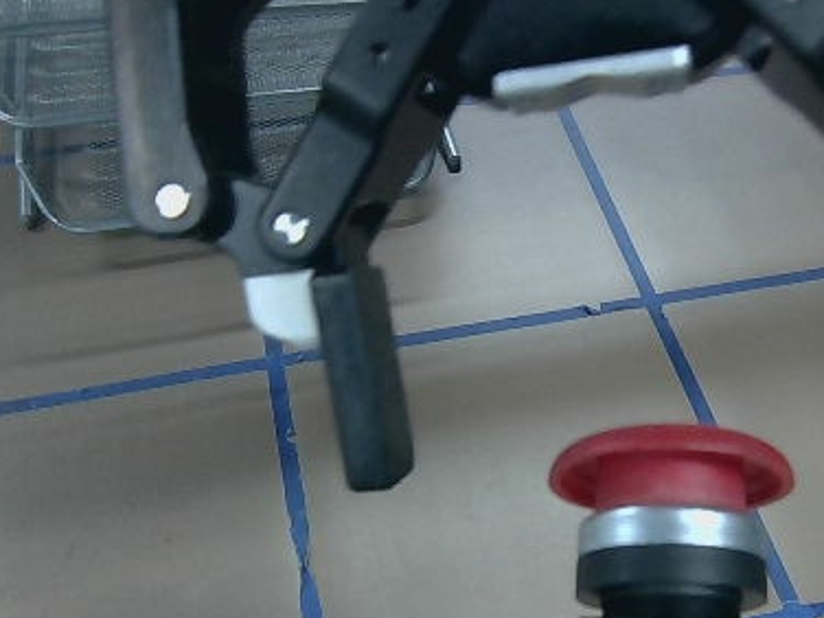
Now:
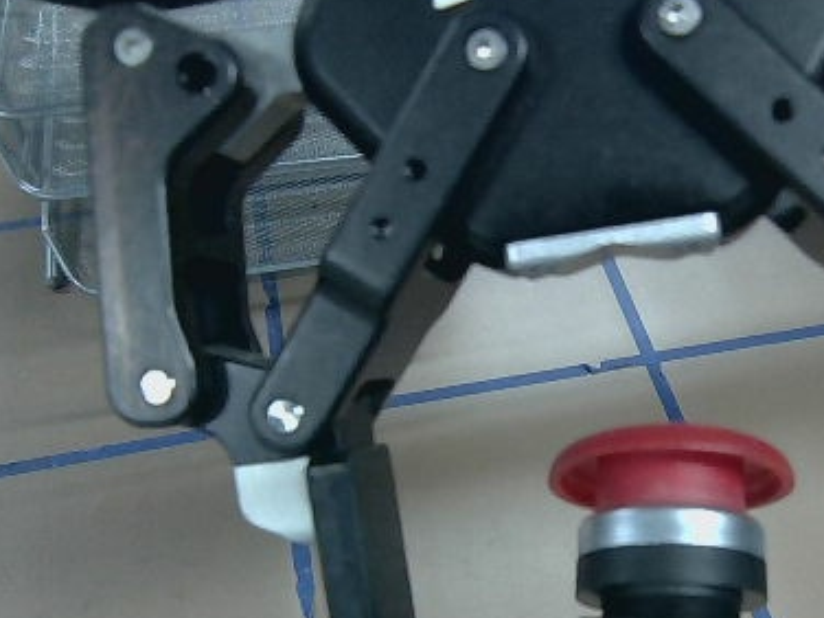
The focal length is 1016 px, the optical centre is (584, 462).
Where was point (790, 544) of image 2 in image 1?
[798, 487]
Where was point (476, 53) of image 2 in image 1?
out of view
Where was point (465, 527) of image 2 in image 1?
[464, 469]
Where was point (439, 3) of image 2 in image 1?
out of view
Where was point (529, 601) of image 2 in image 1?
[532, 544]
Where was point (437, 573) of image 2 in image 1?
[436, 516]
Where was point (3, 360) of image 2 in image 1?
out of view
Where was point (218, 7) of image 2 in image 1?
moved
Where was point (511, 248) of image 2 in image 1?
moved
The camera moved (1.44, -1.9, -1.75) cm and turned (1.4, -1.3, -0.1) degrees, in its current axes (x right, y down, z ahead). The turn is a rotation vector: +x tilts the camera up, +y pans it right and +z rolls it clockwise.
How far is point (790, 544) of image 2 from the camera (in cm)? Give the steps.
Same point in image 1: (798, 487)
Lens distortion: small
With the camera's turn undone = (798, 487) rotated by (-1.4, 1.3, 0.1) degrees = (822, 512)
Parallax in x = 822 - 790 = 32 px
Pixels from centre = 822 - 584 = 238 px
Depth = (focal length * move right - pixels from centre * move ahead) / parallax = (1016 * 1.44 - 238 * (-1.75)) / 32 = (1463.04 - (-416.5)) / 32 = 1879.54 / 32 = 58.7 cm
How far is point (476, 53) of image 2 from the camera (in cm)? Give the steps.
Same point in image 1: out of view, so can't triangulate
Depth ≈ 13.3 cm
